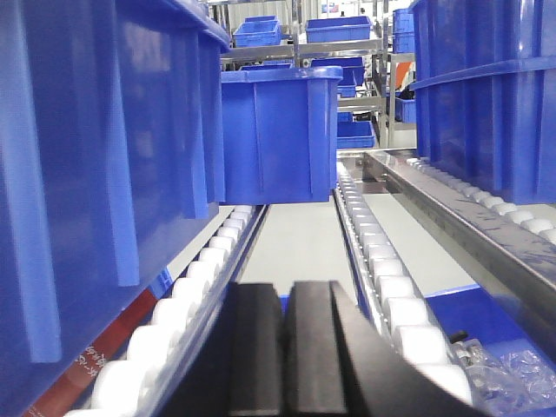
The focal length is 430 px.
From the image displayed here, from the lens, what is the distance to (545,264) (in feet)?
0.987

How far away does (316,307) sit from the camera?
9.8 cm

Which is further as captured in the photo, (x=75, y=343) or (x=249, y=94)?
(x=249, y=94)

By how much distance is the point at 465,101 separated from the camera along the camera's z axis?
25.38 inches

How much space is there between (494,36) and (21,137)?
1.829 ft

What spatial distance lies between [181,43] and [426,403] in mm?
313

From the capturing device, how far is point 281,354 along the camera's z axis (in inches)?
3.27

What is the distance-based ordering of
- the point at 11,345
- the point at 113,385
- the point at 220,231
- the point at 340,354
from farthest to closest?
the point at 220,231
the point at 113,385
the point at 11,345
the point at 340,354

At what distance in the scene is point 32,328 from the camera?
173 mm

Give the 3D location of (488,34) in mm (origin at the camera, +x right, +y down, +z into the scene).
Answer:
(272, -208, 556)

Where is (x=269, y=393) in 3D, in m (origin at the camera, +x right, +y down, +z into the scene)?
(-0.001, 0.033, 0.071)

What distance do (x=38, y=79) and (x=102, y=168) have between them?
55mm

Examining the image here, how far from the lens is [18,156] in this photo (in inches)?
6.18

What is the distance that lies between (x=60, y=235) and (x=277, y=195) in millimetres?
399

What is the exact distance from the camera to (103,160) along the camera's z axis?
0.215m

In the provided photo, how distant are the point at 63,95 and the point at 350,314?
0.155 metres

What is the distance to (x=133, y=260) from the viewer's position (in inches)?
9.47

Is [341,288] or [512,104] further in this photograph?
[512,104]

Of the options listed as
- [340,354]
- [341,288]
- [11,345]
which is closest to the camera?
[340,354]

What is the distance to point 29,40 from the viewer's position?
0.525 ft

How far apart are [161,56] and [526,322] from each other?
309 mm

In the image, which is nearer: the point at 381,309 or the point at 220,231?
the point at 381,309

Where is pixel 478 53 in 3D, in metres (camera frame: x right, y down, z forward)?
(0.276, -0.196, 0.593)
